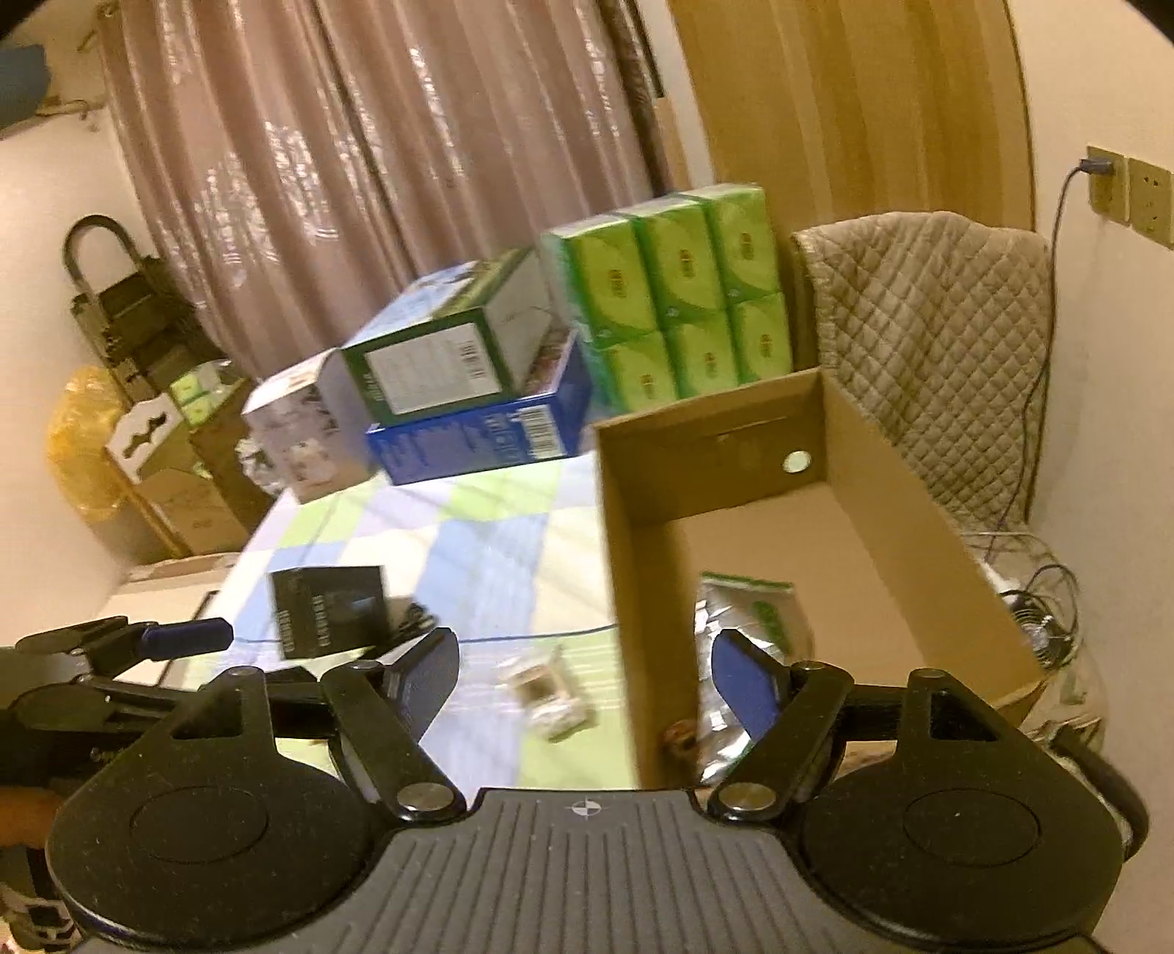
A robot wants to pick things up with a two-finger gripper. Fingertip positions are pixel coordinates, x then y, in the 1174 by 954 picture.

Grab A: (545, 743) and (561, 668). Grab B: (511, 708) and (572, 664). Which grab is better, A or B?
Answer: B

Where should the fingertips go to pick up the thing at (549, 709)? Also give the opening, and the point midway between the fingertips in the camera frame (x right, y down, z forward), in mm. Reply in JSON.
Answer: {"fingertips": [[511, 729], [590, 669]], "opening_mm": 81, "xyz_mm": [-28, 152, 423]}

